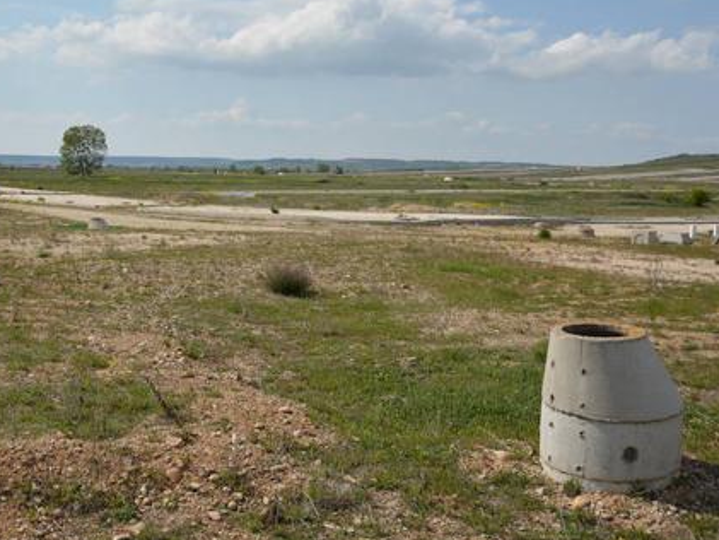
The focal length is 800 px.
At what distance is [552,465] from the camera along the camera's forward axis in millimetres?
7331

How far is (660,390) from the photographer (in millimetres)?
7103

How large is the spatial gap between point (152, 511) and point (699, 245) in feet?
94.7

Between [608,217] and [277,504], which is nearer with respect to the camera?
[277,504]

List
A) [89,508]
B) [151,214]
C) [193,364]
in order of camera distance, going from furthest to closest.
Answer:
[151,214] → [193,364] → [89,508]

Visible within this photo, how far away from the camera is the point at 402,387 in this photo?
10.2 meters

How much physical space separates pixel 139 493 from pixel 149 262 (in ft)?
50.6

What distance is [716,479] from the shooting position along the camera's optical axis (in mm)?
7524

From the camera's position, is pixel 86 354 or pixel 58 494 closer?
pixel 58 494

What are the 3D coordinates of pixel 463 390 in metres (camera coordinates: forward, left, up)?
(10.04, -1.28, -1.49)

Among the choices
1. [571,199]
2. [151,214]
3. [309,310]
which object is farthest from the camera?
[571,199]

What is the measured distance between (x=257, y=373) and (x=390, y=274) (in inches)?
408

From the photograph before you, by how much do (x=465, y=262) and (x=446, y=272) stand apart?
94.7 inches

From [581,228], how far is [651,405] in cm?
3155

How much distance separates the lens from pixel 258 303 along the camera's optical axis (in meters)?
16.0

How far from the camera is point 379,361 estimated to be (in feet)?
37.6

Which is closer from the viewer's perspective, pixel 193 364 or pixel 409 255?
pixel 193 364

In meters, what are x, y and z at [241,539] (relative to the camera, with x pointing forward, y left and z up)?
(6.14, 0.90, -2.05)

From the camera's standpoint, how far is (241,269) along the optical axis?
20.8 metres

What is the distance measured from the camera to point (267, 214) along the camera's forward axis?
46792 millimetres

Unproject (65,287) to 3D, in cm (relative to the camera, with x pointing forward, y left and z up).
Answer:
(1662, 616, -38)

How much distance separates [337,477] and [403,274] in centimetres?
1380

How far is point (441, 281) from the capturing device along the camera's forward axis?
19.8 m
